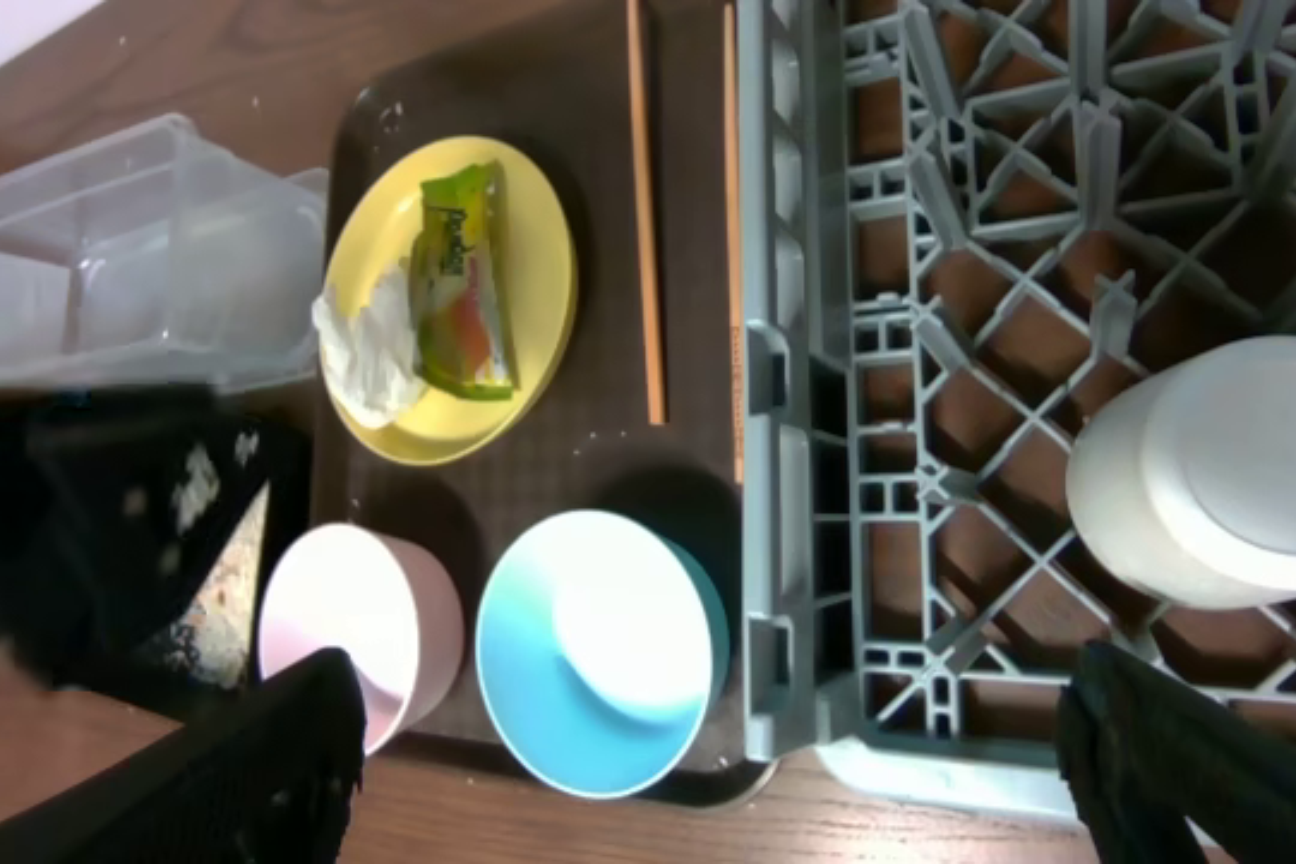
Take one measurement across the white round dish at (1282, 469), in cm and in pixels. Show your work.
Actual size ≈ 5.8 cm
Opposite edges: (1225, 346), (1288, 600)
Apparent size = √((1288 - 1225)² + (600 - 346)²) = 262 px
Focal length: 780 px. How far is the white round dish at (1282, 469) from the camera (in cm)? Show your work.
Distance = focal length × actual size / apparent size = 780 × 5.8 / 262 = 17.3 cm
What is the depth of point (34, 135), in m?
0.704
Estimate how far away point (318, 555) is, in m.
0.415
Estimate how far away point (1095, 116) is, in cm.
22.5
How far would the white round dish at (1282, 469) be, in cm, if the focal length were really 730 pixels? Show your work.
Distance = focal length × actual size / apparent size = 730 × 5.8 / 262 = 16.2 cm
